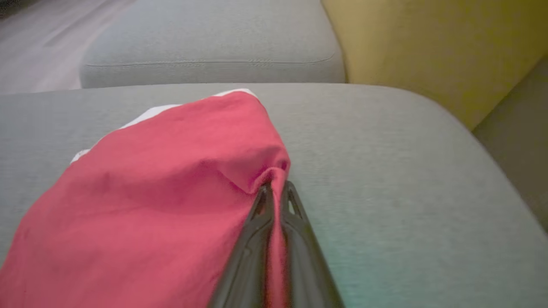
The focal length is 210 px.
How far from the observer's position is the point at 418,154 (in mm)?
221

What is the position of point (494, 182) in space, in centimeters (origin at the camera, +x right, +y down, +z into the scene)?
(22.8, 1.2, 20.9)

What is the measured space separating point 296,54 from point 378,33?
0.148 meters

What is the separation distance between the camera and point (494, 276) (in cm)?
14.8

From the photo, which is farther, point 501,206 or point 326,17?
point 326,17

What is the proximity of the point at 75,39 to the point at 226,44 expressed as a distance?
1642mm

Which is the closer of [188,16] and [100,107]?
[100,107]

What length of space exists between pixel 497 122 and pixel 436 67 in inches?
8.92

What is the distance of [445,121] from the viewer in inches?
10.46

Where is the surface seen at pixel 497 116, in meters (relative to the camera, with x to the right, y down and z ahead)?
(0.472, -0.115, 0.424)

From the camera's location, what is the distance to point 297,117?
0.246 m

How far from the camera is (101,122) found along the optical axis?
232 millimetres

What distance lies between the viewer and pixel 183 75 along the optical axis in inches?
15.71

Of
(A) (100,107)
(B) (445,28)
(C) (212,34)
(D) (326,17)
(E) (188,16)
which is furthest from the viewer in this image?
(D) (326,17)

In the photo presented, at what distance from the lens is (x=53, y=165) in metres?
0.188

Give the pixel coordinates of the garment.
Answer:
[150, 192]

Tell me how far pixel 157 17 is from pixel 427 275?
2.191ft

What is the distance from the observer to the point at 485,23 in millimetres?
288
